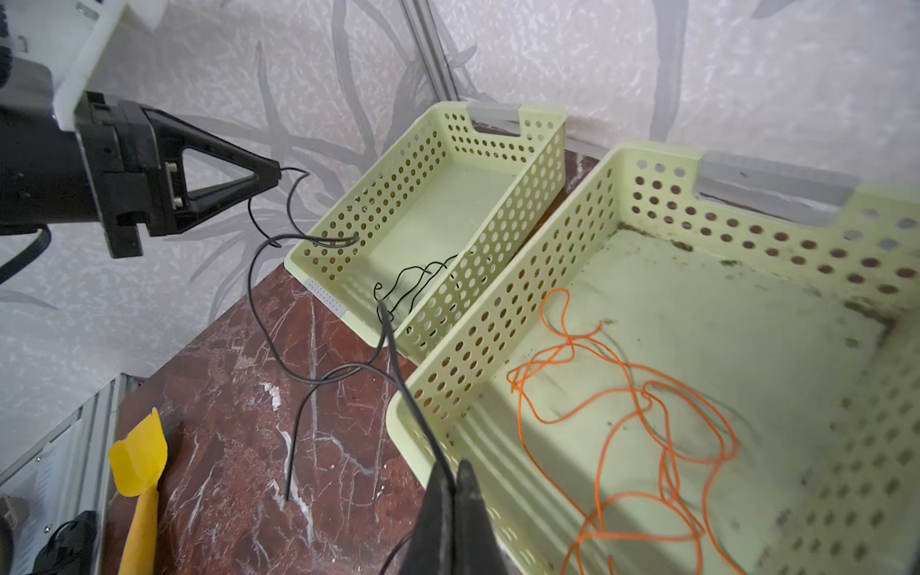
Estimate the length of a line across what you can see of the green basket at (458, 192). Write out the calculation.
True size ≈ 29.1 cm
Edges: (343, 319), (540, 108)
Size in the image = √((540 - 343)² + (319 - 108)²) = 289 px
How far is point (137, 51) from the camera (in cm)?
38.9
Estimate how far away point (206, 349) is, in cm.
49.0
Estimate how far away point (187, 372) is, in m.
0.478
